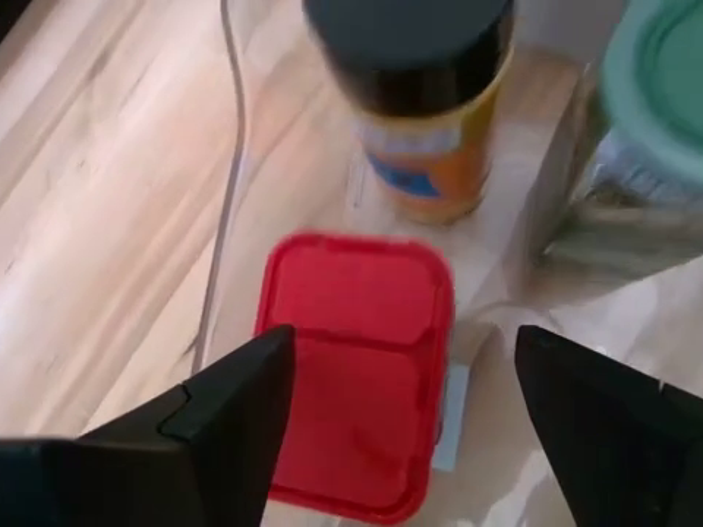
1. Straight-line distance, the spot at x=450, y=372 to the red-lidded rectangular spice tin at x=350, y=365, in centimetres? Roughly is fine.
9
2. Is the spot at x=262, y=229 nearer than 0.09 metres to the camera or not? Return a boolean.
false
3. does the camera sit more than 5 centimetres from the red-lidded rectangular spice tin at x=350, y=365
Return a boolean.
true
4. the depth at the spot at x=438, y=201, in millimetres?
166
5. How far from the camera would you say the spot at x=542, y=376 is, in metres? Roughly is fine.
0.09
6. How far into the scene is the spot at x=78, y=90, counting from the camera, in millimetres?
251
